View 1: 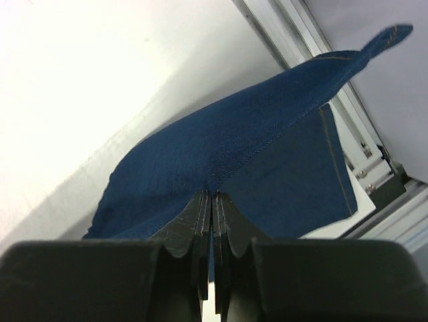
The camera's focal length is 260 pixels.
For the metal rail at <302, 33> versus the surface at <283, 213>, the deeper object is the surface at <283, 213>.
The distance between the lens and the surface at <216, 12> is 10 inches.
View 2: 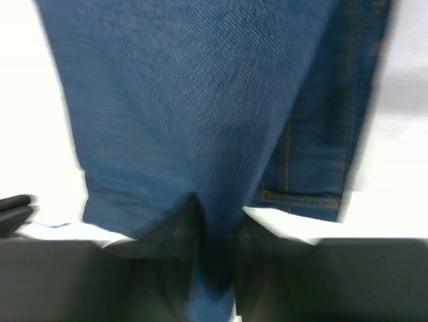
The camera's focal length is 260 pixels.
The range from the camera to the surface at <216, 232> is 5 inches.
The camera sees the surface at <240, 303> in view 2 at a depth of 3 inches.
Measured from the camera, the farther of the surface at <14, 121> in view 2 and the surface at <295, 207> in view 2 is the surface at <14, 121> in view 2.
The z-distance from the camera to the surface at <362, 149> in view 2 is 8 inches.
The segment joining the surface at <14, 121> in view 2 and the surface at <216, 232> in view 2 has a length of 17 inches.
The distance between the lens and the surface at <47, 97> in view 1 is 10 inches.
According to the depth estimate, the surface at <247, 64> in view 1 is 11 inches from the camera.
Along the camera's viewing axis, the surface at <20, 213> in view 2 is 9 inches out.
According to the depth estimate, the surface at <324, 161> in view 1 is 13 inches from the camera.
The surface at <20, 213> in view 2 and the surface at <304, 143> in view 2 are 9 inches apart.
